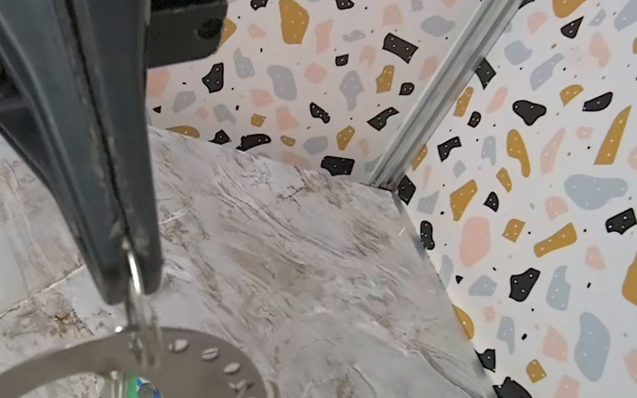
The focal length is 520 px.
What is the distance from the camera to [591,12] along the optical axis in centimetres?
68.3

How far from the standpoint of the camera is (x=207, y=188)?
25.25 inches

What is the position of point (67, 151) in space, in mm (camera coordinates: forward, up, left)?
(80, 7, 42)

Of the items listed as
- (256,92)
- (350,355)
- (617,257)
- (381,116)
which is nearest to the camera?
(350,355)

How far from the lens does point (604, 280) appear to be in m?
0.589

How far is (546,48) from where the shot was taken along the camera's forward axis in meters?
0.725

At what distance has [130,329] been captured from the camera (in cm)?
8.8

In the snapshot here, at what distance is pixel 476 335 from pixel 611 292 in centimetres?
16.4

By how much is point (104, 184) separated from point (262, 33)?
2.269 ft

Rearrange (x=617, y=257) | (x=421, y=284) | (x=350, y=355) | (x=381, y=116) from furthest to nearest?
1. (x=381, y=116)
2. (x=421, y=284)
3. (x=617, y=257)
4. (x=350, y=355)

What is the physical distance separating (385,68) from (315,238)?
28.0 cm

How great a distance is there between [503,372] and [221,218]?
36.7 cm

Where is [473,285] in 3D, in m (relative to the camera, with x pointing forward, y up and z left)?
(0.725, -0.108, -0.189)

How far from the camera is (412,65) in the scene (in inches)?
32.34

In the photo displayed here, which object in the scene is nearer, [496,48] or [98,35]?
[98,35]

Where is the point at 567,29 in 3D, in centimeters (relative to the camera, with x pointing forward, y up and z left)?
(70.4, 18.2, -27.6)

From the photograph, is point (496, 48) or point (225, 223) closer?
point (225, 223)

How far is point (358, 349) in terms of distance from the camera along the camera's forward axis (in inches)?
22.19

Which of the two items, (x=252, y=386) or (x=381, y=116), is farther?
(x=381, y=116)

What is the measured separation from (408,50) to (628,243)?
0.370 meters

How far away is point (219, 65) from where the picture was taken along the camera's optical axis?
29.50 inches

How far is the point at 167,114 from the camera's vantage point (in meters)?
0.771

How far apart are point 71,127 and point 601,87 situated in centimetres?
66.5
